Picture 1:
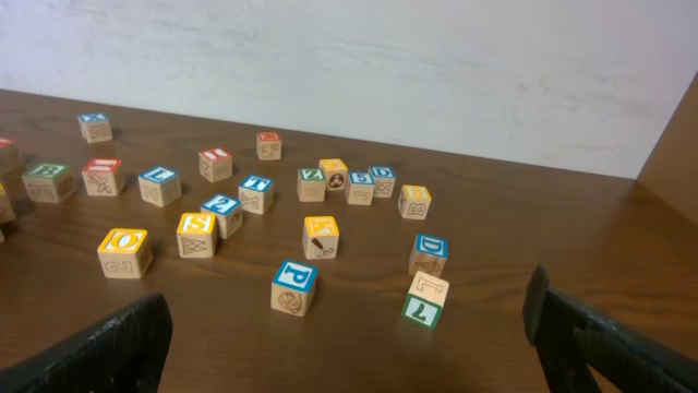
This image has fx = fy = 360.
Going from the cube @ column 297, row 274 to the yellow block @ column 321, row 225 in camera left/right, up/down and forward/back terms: 1.6 centimeters to the right, 3.5 centimeters up and 5.7 centimeters forward.
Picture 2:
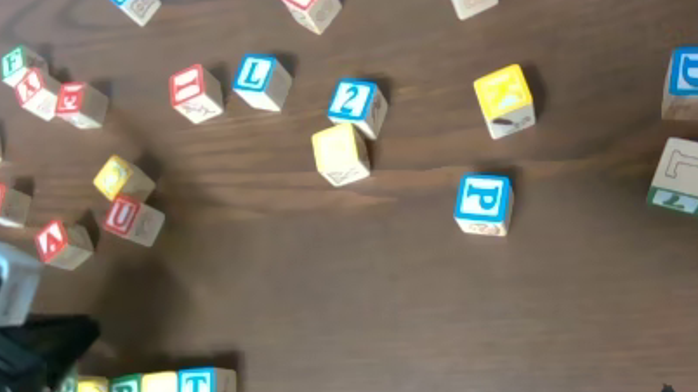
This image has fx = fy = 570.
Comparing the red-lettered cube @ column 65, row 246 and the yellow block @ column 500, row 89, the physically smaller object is the yellow block.
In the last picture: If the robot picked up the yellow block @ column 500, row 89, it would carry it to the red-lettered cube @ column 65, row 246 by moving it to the left in the frame.
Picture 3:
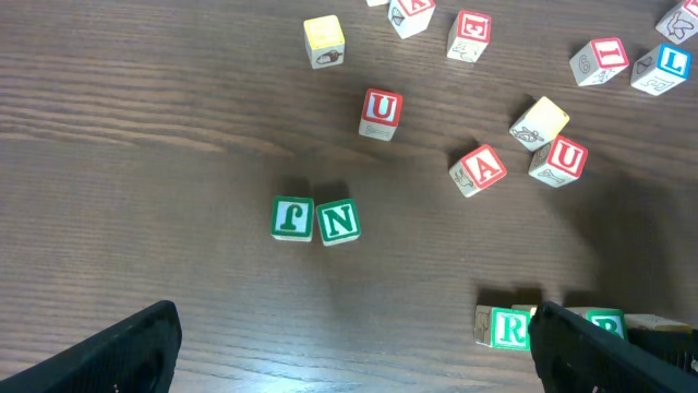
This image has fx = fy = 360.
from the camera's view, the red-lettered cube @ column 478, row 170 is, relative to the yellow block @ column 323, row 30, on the right.
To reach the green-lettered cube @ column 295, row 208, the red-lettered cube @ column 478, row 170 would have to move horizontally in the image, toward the left.
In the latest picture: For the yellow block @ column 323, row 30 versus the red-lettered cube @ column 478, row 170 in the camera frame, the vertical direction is up.
